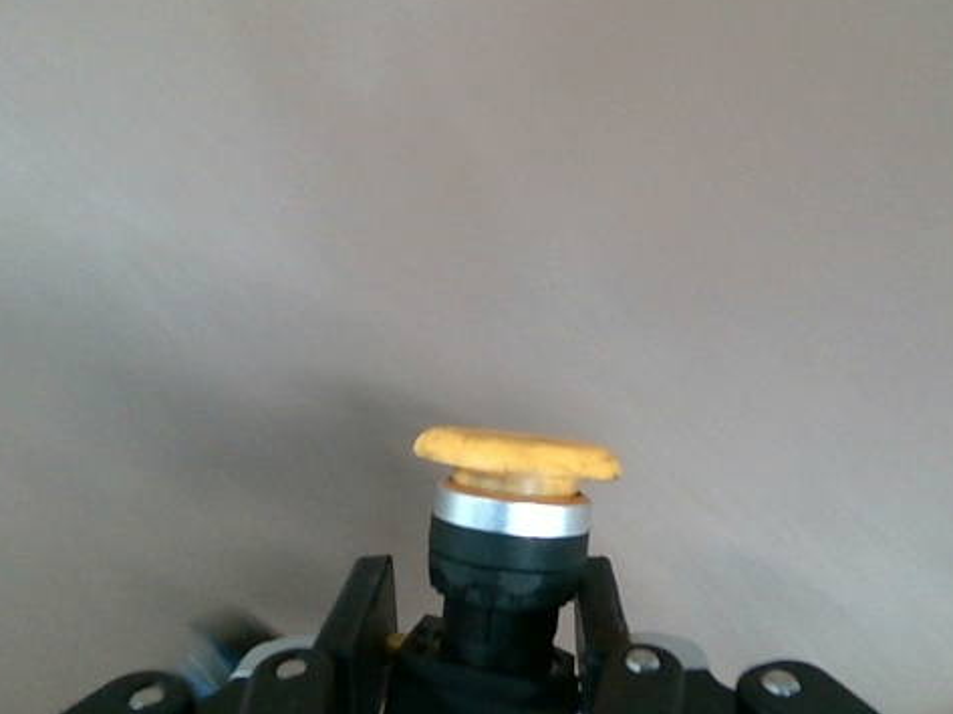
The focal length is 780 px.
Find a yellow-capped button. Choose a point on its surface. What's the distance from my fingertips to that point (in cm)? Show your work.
Where the fingertips would meet: pixel (483, 598), depth ≈ 16.4 cm
Yellow-capped button: pixel (500, 462), depth ≈ 13.5 cm
Ahead = object depth - fingertip depth = 13.5 - 16.4 = -2.9 cm
Right of the fingertips ≈ 0.5 cm
Down from the fingertips ≈ -3.4 cm
Straight-line distance = sqrt(ahead^2 + right^2 + down^2) = sqrt((-2.9)^2 + 0.5^2 + (-3.4)^2) = 4.5 cm
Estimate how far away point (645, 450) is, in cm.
25.7
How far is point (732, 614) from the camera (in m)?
0.246
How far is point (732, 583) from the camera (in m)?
0.248
